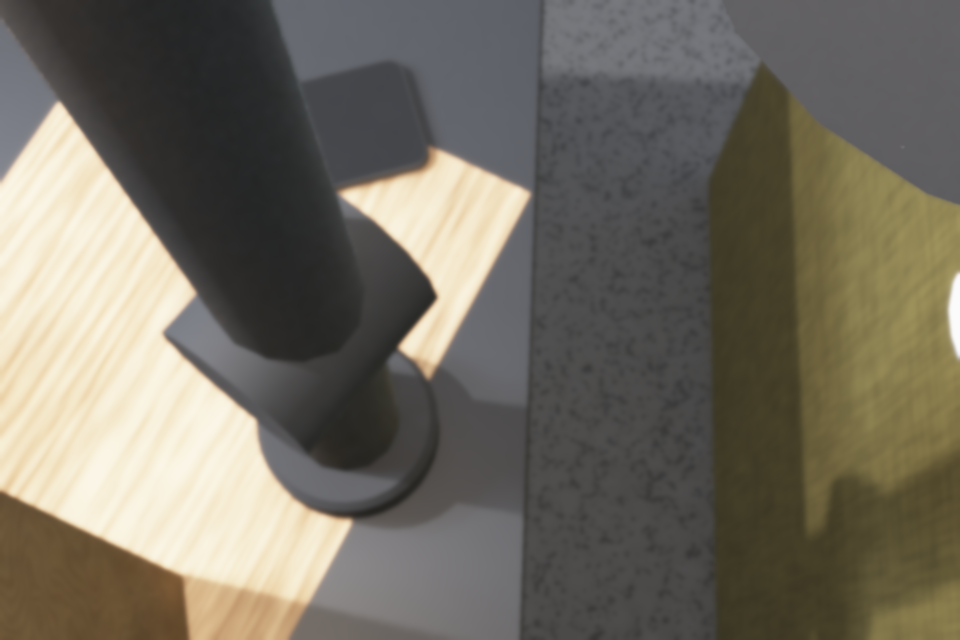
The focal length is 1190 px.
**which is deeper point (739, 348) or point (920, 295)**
point (739, 348)

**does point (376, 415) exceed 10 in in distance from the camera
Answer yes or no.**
yes

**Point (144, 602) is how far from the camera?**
21 in

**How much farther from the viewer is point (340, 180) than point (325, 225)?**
13 in

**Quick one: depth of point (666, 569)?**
51 in

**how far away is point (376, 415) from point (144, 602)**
5 in

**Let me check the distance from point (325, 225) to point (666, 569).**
40 in

